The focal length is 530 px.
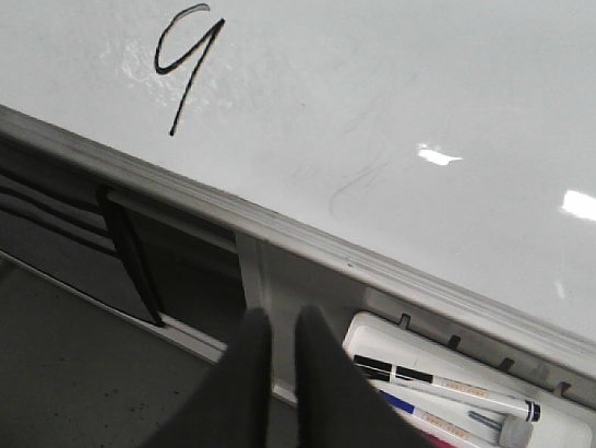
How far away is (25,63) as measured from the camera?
1.246ft

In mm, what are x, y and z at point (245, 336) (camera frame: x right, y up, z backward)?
(-10, -20, -99)

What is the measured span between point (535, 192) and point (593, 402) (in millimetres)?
216

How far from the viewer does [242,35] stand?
12.60 inches

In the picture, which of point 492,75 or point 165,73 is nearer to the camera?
point 492,75

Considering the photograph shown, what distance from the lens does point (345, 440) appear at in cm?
6.9

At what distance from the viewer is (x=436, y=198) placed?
29.8cm

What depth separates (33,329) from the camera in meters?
1.196

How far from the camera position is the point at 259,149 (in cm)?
33.0

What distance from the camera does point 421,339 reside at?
44.1 cm

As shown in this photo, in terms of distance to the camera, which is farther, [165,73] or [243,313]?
[243,313]

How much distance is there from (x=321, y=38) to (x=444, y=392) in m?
0.285

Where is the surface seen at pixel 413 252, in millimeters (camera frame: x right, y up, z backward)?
(66, -16, -308)

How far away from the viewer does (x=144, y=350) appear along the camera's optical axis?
1170 millimetres

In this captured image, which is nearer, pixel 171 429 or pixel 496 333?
pixel 171 429

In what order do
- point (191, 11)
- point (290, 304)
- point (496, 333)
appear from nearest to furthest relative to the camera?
point (496, 333)
point (191, 11)
point (290, 304)

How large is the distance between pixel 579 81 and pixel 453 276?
0.118 m

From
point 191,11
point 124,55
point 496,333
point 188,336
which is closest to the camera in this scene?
point 496,333

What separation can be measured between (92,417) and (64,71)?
904mm

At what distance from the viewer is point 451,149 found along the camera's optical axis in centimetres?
29.0

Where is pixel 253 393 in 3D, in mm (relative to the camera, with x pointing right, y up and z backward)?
(-7, -25, -81)

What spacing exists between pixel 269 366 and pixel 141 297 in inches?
23.54

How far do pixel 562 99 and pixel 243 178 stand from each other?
18.2cm
